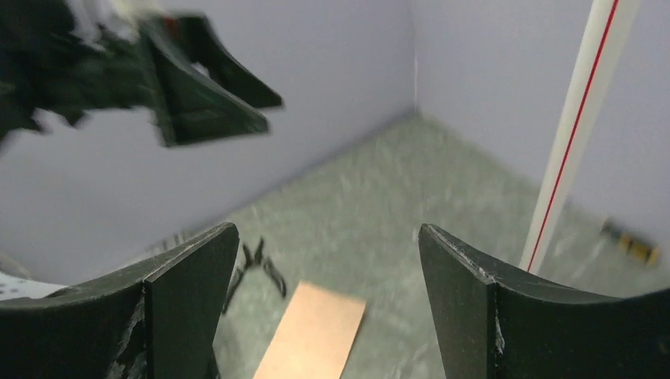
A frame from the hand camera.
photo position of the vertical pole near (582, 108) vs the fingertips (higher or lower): Higher.
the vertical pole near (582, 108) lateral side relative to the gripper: Right.
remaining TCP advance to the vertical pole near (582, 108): 0.145 meters.
